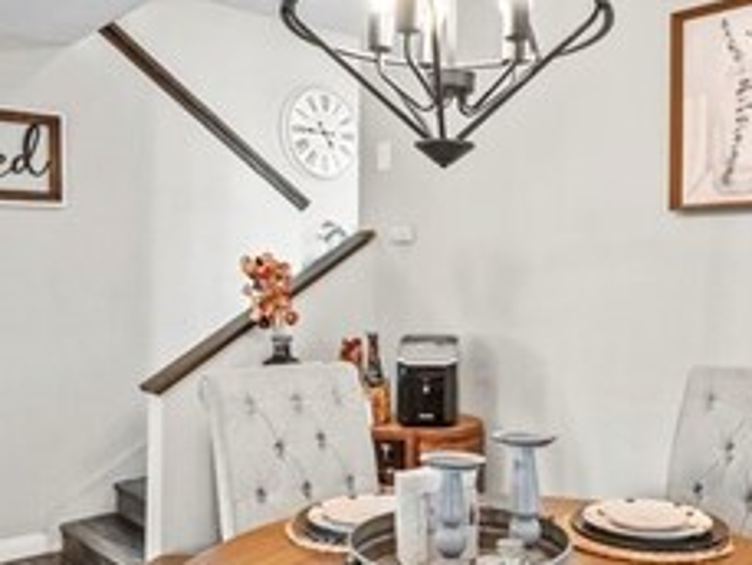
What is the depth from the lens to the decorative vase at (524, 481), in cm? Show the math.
Opposite edges: (533, 430), (518, 545)
True size across the view ≈ 21.3 cm
Size in pixels = √((533 − 518)² + (545 − 430)²) = 116 px
Focal length ≈ 850 px
Distance = focal length × true size / size in pixels = 850 × 21.3 / 116 = 156.1 cm
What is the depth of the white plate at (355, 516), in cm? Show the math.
Opposite edges: (306, 515), (395, 507)
True size across the view ≈ 18.8 cm
Size in pixels = √((395 − 306)² + (515 − 507)²) = 89 px
Distance = focal length × true size / size in pixels = 850 × 18.8 / 89 = 179.6 cm
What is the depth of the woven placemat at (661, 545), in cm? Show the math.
Opposite edges: (572, 540), (732, 544)
True size across the view ≈ 31.2 cm
Size in pixels = √((732 − 572)² + (544 − 540)²) = 160 px
Distance = focal length × true size / size in pixels = 850 × 31.2 / 160 = 165.8 cm
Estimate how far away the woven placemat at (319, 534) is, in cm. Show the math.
Opposite edges: (290, 518), (344, 554)
True size across the view ≈ 13.2 cm
Size in pixels = √((344 − 290)² + (554 − 518)²) = 65 px
Distance = focal length × true size / size in pixels = 850 × 13.2 / 65 = 172.6 cm
